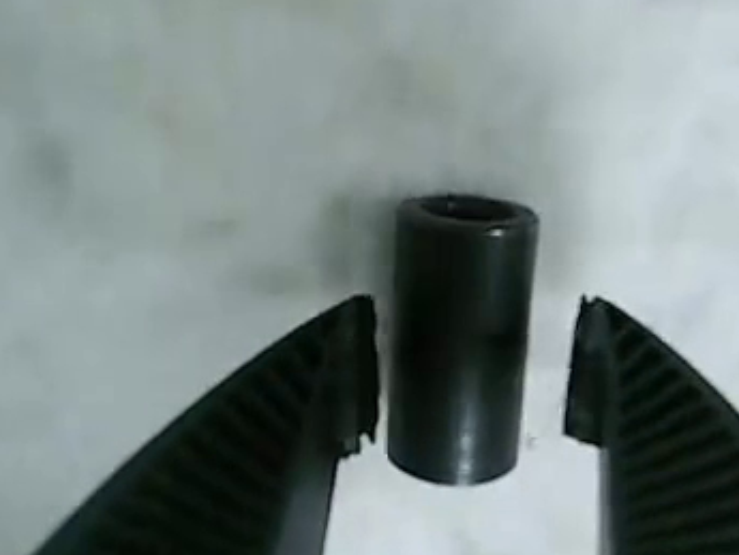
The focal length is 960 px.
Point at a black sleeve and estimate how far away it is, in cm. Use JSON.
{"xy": [465, 341], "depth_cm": 11.5}
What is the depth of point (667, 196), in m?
0.123
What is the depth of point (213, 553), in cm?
8.8
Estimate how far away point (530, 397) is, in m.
0.128
